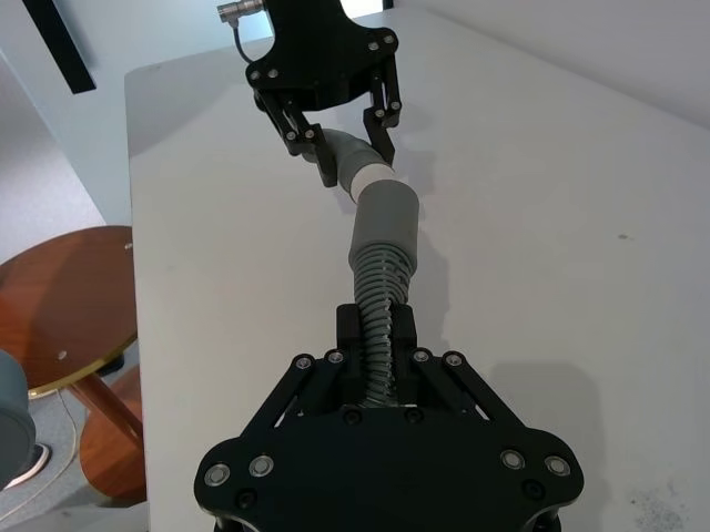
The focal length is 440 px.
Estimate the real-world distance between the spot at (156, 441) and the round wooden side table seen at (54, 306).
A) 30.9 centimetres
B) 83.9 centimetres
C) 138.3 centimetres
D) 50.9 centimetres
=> B
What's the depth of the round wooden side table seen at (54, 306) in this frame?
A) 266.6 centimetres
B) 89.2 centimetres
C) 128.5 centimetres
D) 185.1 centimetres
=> B
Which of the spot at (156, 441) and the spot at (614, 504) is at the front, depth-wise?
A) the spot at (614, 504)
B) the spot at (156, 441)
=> A
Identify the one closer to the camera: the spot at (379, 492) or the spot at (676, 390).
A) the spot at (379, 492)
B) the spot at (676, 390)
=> A
